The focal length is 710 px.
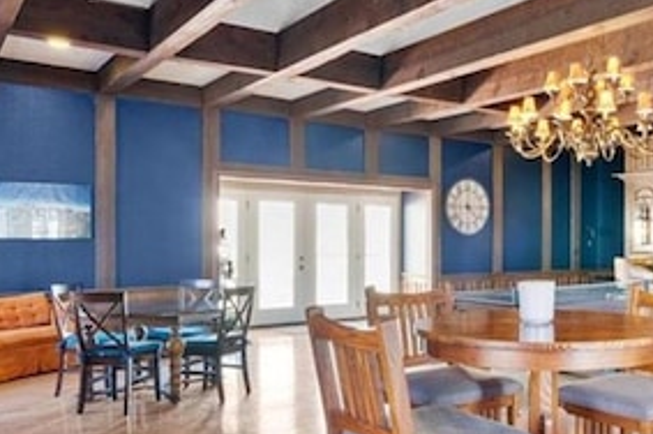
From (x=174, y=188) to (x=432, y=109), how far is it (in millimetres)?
3093

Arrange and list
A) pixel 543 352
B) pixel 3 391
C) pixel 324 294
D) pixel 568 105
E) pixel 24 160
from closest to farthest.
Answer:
1. pixel 543 352
2. pixel 568 105
3. pixel 3 391
4. pixel 24 160
5. pixel 324 294

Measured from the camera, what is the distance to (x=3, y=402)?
599 cm

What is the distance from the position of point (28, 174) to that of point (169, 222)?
144 centimetres

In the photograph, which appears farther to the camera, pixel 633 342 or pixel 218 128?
pixel 218 128

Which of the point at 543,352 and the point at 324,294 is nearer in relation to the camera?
the point at 543,352

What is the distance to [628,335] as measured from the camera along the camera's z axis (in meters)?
2.06

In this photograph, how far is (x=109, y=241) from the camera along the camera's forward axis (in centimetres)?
817

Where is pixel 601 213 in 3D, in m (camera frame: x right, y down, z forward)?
(4.74, -0.07, 11.54)

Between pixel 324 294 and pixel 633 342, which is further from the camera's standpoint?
pixel 324 294

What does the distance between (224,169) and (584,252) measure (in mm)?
6304

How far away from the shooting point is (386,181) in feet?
32.2

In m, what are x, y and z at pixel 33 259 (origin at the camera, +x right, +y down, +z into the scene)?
(-2.83, 0.45, 7.85)

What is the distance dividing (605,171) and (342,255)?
491 cm

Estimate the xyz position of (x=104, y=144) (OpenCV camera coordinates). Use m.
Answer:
(-2.24, -0.75, 8.18)

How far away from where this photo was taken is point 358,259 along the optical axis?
34.1 ft

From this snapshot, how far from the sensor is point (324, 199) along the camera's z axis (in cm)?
1010

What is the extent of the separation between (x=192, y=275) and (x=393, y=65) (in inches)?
142

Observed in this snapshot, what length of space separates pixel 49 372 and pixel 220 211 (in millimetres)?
2961

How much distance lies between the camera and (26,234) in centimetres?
783

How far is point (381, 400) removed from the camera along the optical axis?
75.0 inches

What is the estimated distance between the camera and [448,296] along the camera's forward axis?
335 centimetres

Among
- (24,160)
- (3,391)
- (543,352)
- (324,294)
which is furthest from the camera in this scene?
(324,294)
